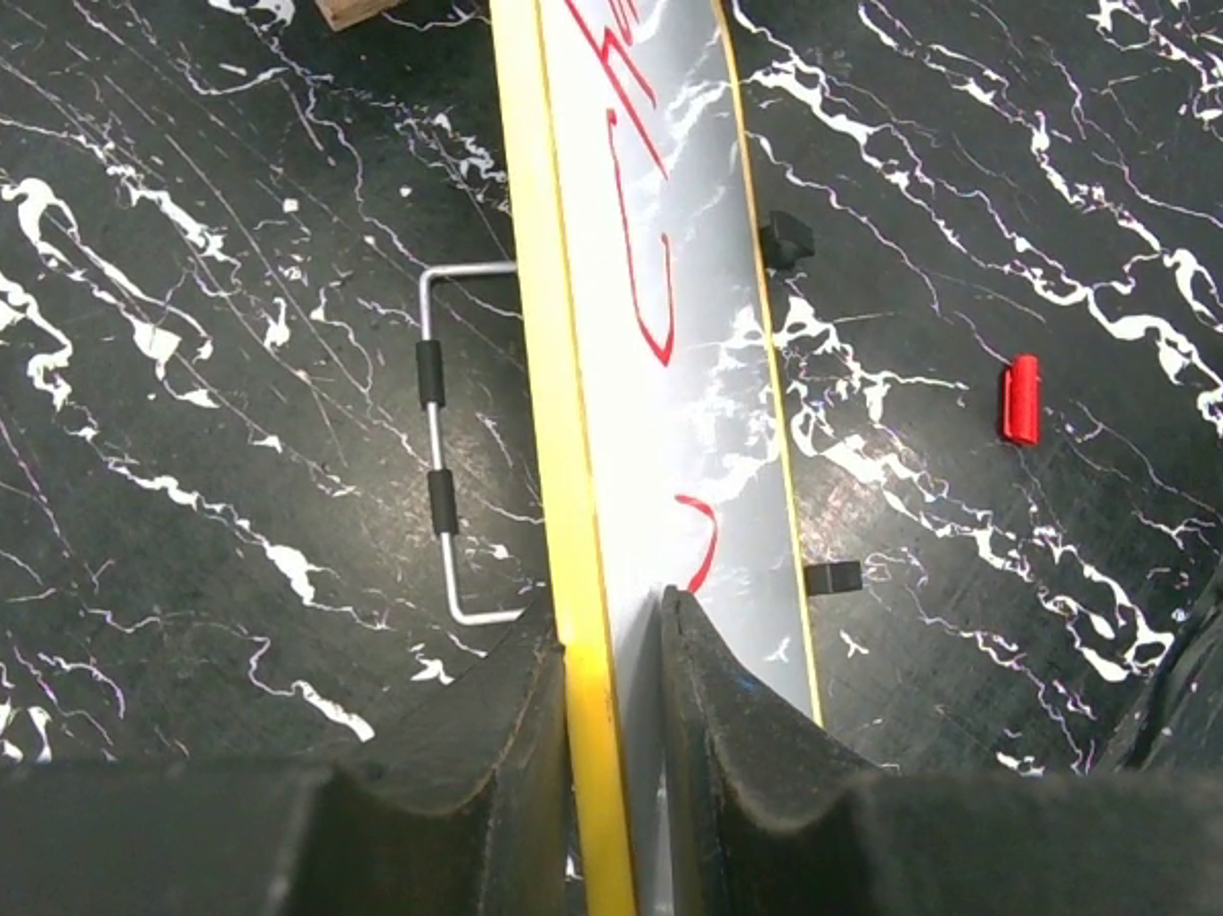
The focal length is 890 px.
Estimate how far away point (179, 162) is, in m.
0.371
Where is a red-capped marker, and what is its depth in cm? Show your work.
Location: (1023, 408)
Edge pixels: (1020, 443), (1024, 355)
Apparent size = √((1024 − 1020)² + (443 − 355)²) = 88 px
Physical size ≈ 4.2 cm
Depth = focal length × physical size ÷ apparent size = 890 × 4.2 ÷ 88 = 42.5 cm
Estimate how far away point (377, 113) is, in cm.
38.6
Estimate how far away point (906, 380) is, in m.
0.416
